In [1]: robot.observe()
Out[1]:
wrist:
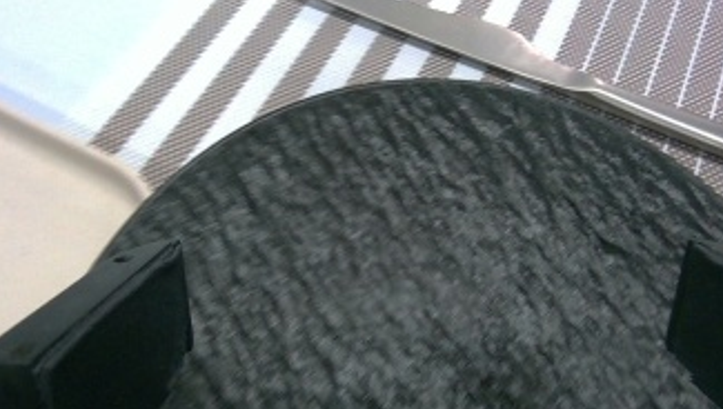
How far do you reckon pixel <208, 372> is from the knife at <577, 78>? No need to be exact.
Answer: approx 162 mm
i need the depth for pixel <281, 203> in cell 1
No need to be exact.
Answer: 146 mm, roughly.
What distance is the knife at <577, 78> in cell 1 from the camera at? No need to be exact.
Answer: The camera is 181 mm from the knife at <577, 78> in cell 1.
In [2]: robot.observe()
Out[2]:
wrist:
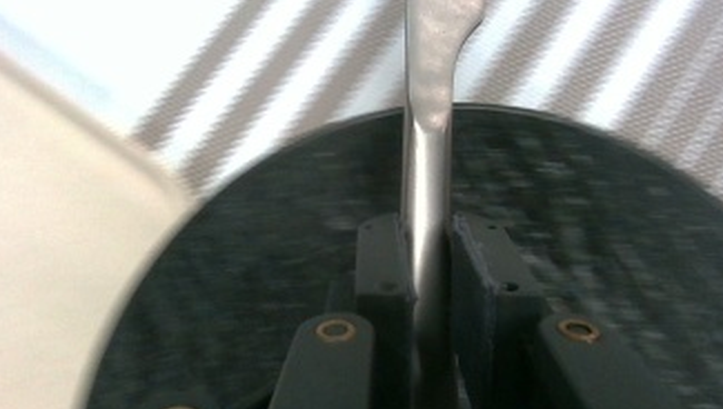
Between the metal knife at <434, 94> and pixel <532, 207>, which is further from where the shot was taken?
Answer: I think pixel <532, 207>.
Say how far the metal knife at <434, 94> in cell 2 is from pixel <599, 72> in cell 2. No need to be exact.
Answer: 80 mm
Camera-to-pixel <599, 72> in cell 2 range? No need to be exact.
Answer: Estimated at 159 mm.
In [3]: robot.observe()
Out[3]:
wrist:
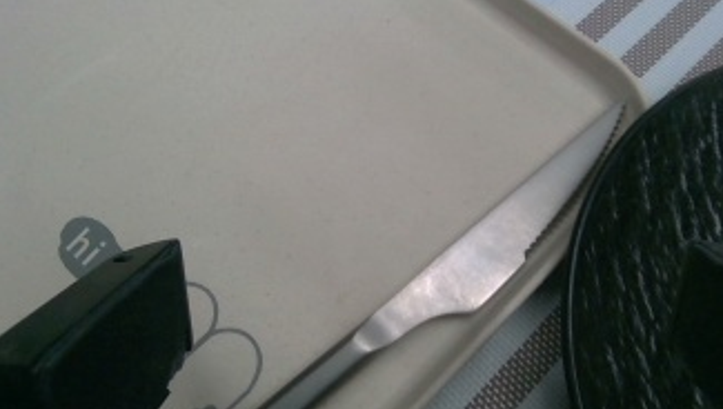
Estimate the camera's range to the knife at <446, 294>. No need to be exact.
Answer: Depth: 154 mm.
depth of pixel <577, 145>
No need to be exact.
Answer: I'd estimate 171 mm.
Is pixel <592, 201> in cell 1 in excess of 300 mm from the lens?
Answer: no
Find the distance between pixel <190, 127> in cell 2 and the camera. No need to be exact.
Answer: It's 172 mm away.
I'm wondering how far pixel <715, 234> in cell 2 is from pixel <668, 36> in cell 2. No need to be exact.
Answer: Around 73 mm.
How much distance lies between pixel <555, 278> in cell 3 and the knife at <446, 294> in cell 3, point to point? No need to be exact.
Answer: Approximately 38 mm.
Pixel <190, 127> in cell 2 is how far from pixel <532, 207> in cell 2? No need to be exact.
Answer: 117 mm or so.
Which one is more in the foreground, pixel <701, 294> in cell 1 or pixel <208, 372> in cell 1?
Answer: Pixel <701, 294> in cell 1 is closer.
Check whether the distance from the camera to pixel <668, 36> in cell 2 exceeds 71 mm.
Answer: yes
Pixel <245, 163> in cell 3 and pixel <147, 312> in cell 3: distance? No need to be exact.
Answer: Around 107 mm.
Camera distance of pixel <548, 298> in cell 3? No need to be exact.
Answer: Roughly 156 mm.
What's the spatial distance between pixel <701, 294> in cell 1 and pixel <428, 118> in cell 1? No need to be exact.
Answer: It comes to 94 mm.
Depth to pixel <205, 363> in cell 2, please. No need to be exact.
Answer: Its depth is about 138 mm.
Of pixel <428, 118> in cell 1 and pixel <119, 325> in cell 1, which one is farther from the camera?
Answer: Pixel <428, 118> in cell 1 is further away.
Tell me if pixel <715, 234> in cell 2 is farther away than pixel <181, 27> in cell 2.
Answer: no
